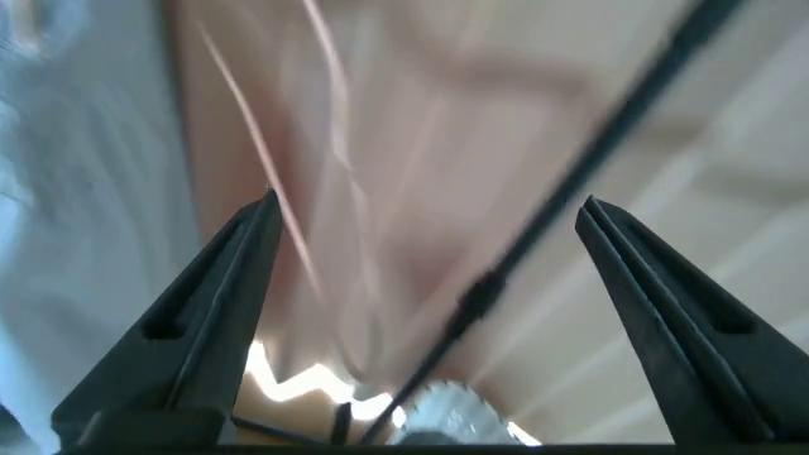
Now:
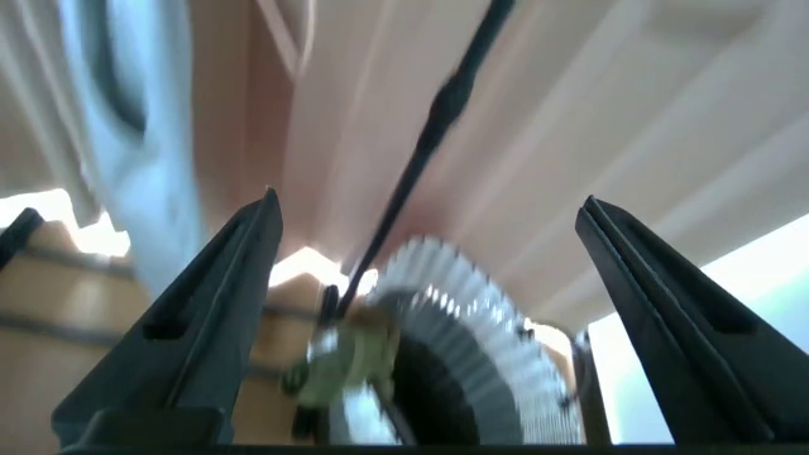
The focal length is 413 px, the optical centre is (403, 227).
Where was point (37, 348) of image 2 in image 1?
out of view
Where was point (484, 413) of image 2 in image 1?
out of view
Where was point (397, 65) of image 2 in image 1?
[434, 210]
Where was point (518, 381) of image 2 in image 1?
out of view
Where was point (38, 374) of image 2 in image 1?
out of view
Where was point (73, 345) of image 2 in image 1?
out of view
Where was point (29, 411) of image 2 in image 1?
out of view
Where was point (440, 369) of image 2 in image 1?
out of view
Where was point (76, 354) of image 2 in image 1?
out of view
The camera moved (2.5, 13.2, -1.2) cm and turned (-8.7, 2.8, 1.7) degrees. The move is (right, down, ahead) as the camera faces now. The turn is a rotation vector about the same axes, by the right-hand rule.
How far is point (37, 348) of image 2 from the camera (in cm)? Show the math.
Same point in image 1: out of view, so can't triangulate
Estimated depth ~ 77.1 cm
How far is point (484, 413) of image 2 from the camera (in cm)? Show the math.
Same point in image 1: out of view, so can't triangulate
Estimated depth ~ 86.8 cm
